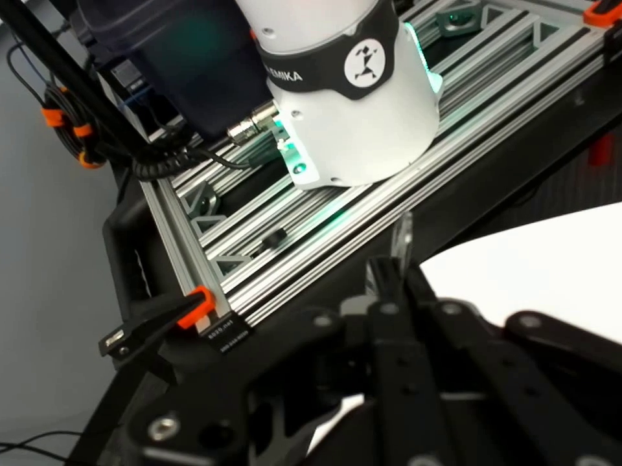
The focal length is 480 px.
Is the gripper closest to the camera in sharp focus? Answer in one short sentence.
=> No, the gripper closest to the camera looks blurry.
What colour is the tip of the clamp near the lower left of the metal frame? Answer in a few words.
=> Bright orange
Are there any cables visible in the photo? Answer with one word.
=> Yes
What's nearer the camera in this picture, the spot located at (x=402, y=237) or the spot at (x=473, y=245)?
=> the spot located at (x=402, y=237)
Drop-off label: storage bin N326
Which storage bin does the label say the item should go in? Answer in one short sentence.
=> The item should go in storage bin N326.
How far would I have to move to get from the spot located at (x=402, y=237) to the spot at (x=590, y=175) in a straight line?
=> 1.26 meters
Could you estimate how far the spot at (x=35, y=360) is from the camera?
=> 1.21 meters
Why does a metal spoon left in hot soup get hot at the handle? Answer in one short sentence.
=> Metal conducts heat well, so heat travels from the soup up to the handle.
